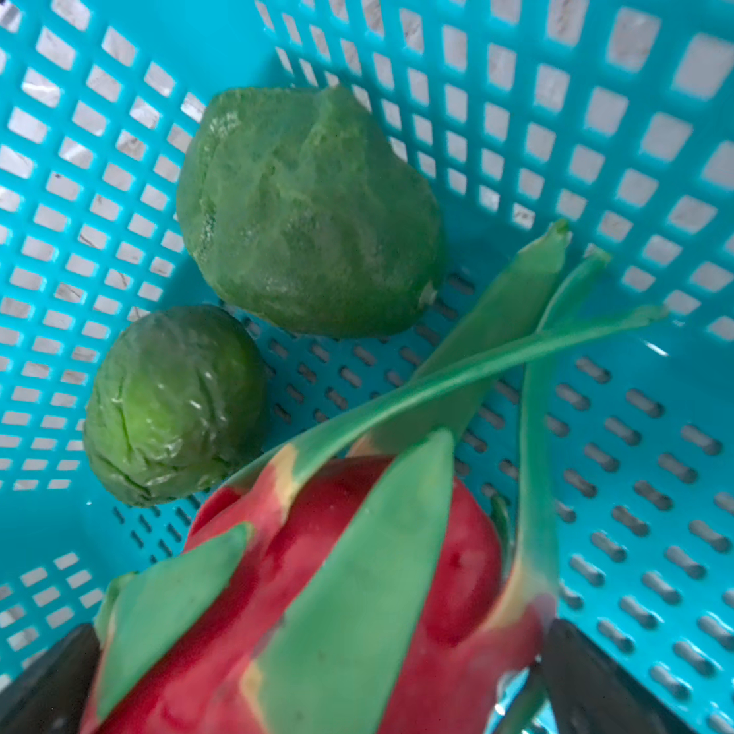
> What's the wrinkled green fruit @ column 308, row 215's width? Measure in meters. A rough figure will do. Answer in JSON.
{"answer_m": 0.07}
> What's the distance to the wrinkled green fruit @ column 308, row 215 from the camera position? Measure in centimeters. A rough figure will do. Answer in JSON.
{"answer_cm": 11}
